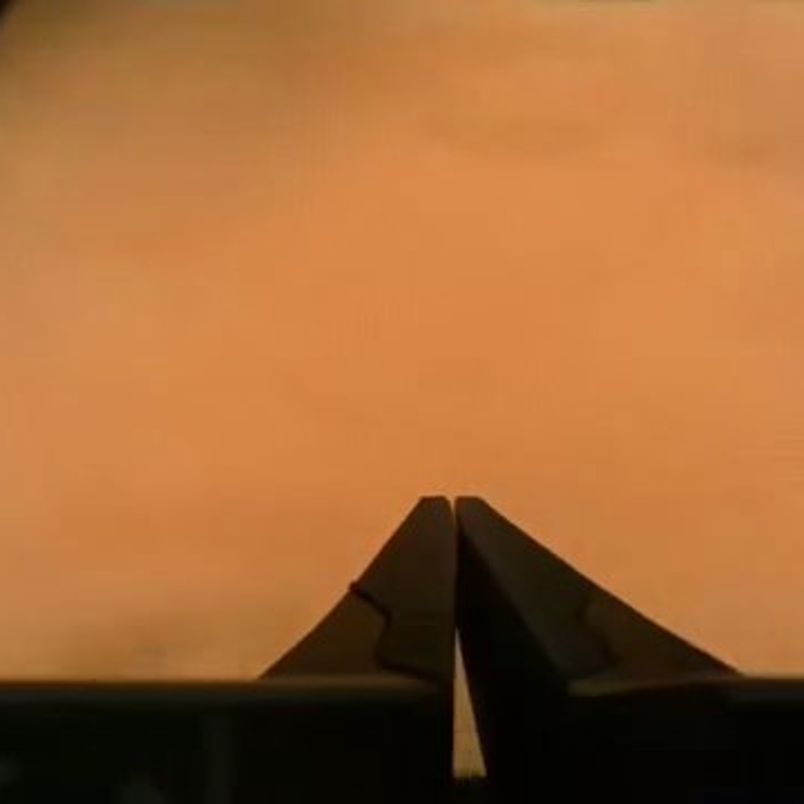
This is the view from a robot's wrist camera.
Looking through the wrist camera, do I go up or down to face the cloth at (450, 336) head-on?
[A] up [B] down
A
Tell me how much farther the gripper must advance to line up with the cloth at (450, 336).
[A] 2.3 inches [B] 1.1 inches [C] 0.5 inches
A
